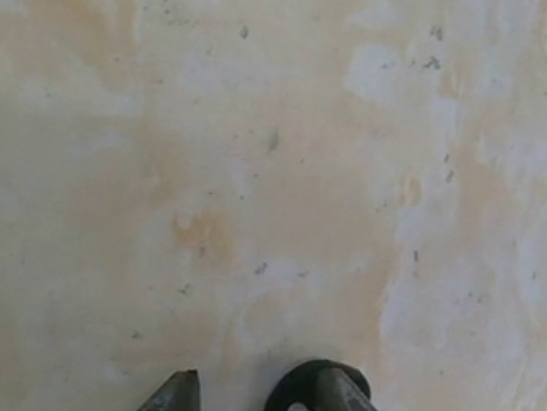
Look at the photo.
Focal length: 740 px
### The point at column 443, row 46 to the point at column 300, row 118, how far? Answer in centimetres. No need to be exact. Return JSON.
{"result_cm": 5}

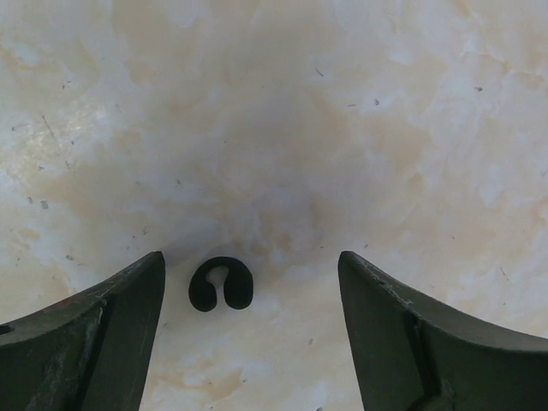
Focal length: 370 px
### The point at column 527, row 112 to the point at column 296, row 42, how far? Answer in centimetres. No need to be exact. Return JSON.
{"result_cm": 13}

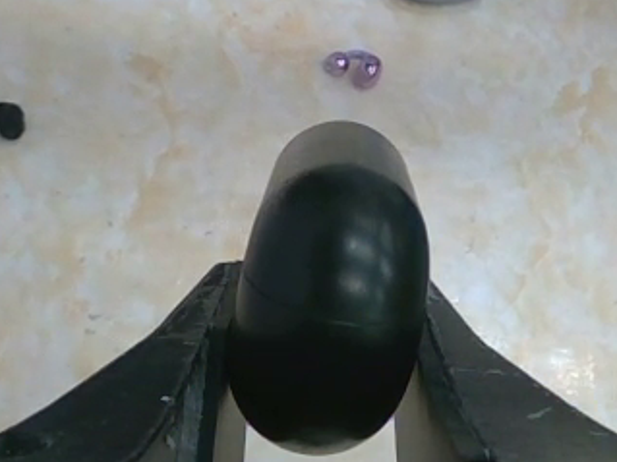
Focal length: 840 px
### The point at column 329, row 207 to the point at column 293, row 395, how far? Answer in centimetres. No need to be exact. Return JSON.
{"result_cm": 2}

